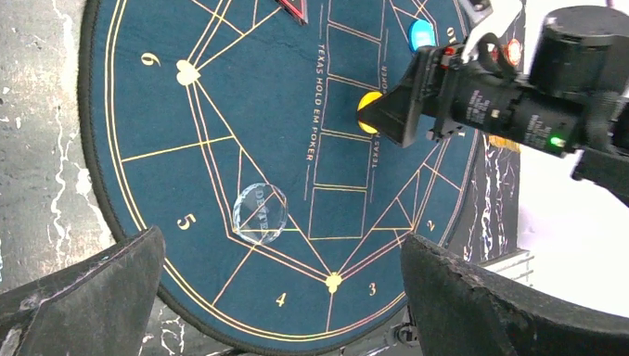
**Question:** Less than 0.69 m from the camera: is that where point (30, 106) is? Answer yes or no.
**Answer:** yes

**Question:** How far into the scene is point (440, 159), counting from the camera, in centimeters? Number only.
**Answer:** 61.4

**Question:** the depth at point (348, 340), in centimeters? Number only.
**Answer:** 51.9

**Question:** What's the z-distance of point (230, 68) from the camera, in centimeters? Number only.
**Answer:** 38.5

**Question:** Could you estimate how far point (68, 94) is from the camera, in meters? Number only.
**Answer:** 0.302

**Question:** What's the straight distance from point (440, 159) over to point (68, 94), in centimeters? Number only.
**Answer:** 49.4

